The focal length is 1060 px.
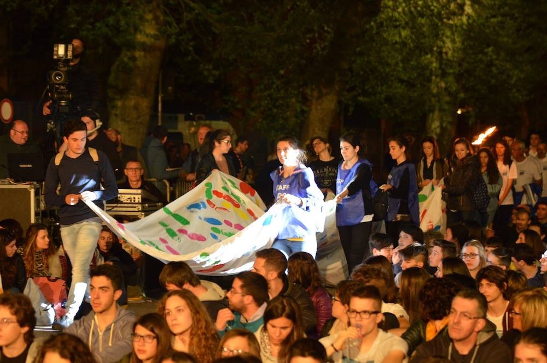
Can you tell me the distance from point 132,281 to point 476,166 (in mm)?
4935

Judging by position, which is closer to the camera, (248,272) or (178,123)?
(248,272)

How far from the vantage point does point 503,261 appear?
10.5 metres

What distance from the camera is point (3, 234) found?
10.5 metres

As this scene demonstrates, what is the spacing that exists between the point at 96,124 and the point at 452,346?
7058 millimetres

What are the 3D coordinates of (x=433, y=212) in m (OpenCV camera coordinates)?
(2.16, 0.42, 14.31)

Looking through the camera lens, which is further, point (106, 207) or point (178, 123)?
point (178, 123)

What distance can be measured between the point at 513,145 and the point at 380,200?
6915 mm

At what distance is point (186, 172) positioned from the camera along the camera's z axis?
13.9 metres

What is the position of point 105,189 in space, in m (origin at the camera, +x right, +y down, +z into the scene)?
(-1.63, 0.07, 10.29)

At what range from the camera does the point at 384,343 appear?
7.04m

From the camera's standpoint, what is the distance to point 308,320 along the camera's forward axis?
8562 mm

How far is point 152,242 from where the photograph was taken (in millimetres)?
11164

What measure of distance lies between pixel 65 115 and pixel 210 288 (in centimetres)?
457

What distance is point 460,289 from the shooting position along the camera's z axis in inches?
283

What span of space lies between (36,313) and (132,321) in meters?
2.52

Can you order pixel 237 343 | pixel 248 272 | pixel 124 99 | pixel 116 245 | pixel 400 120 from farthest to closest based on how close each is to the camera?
pixel 400 120, pixel 124 99, pixel 116 245, pixel 248 272, pixel 237 343

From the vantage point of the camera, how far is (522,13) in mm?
23781

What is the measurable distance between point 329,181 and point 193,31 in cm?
985

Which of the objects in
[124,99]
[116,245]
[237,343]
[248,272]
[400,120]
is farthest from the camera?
[400,120]

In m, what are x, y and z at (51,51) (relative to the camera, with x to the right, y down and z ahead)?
(-5.75, -3.39, 27.45)

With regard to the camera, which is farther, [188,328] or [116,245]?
[116,245]

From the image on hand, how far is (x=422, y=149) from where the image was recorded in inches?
600
